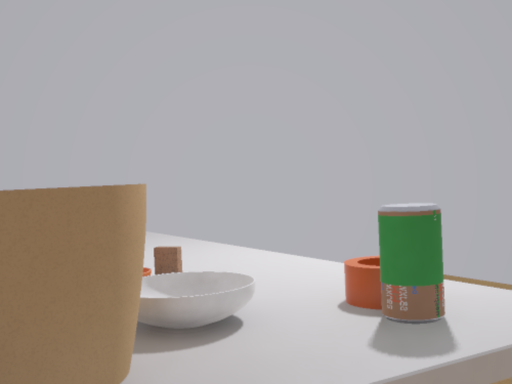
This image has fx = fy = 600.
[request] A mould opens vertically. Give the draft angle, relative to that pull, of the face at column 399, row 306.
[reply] About 0 degrees
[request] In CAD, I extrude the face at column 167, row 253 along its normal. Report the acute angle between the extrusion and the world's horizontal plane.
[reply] About 3 degrees
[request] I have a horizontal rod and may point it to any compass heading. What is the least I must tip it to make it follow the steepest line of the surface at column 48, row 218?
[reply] About 87 degrees
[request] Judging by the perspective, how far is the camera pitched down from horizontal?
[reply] About 1 degree
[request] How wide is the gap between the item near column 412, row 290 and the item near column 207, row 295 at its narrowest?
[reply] About 13.8 cm
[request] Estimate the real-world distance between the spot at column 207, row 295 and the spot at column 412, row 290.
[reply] About 21.1 cm
